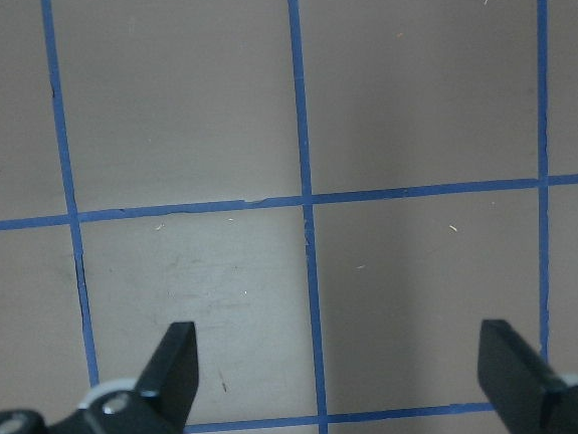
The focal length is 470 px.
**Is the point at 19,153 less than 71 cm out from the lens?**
yep

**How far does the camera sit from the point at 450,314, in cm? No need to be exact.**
49 cm

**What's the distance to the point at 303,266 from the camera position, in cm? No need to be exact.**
49 cm

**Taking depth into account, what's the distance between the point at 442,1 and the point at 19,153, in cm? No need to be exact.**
45 cm

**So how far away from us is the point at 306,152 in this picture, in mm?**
473 mm

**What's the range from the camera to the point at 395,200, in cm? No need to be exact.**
48 cm

